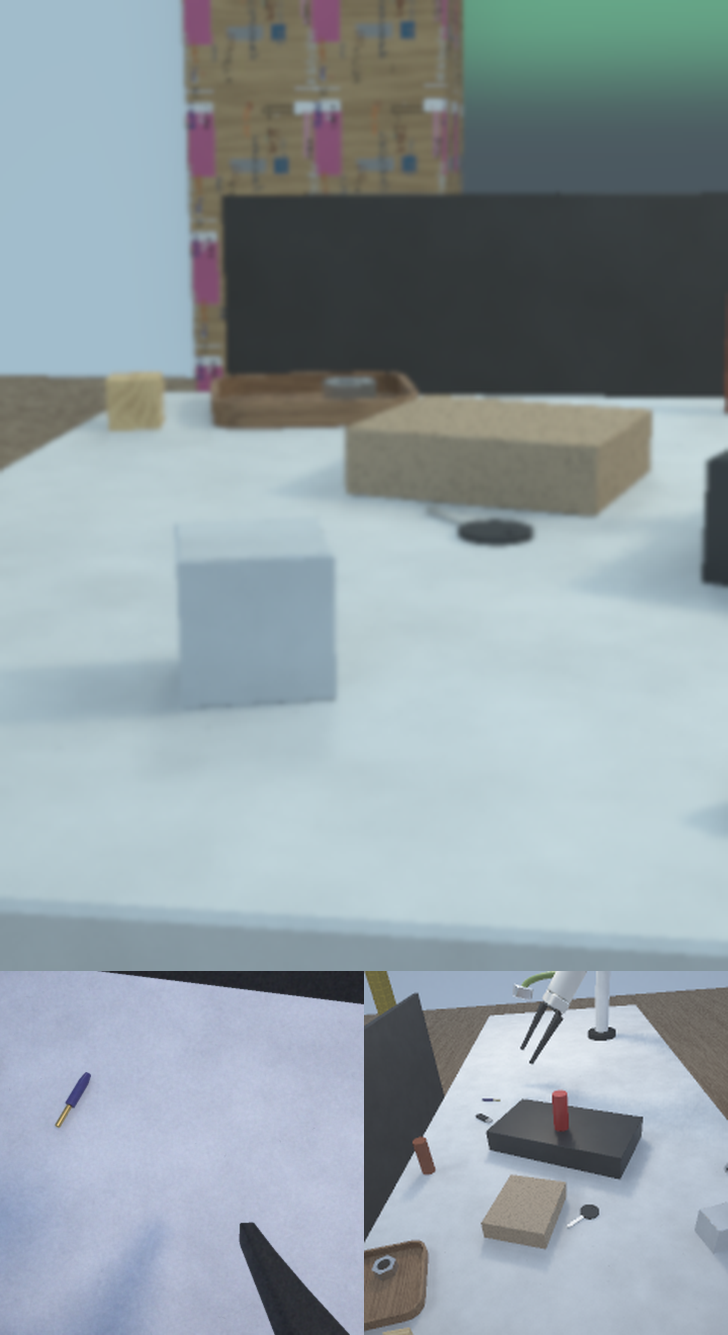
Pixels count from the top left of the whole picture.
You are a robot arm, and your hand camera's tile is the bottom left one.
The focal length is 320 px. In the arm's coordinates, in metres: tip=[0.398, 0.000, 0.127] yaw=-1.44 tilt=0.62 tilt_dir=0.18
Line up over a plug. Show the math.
Plug: pixel (74, 1097)
Where the gripper would land, going straight down: (127, 1244)
Offset right in the picture: about -0.039 m
Offset up in the picture: about 0.098 m
Picture right, in the arm's axes = (cos(yaw), sin(yaw)) = (cos(-1.44), sin(-1.44)) = (0.130, -0.991)
Picture up, in the arm's axes = (-sin(yaw), cos(yaw)) = (0.991, 0.130)
Move = offset right * picture right + offset up * picture up = -0.039 * (0.130, -0.991) + 0.098 * (0.991, 0.130) = (0.092, 0.051) m
Target = tip + move = (0.398, 0.000) + (0.092, 0.051) = (0.490, 0.051) m
Distance to move = sqrt(0.092^2 + 0.051^2) = 0.105 m
Already lined up (within 0.02 m)? 0.105 >= 0.02, so no
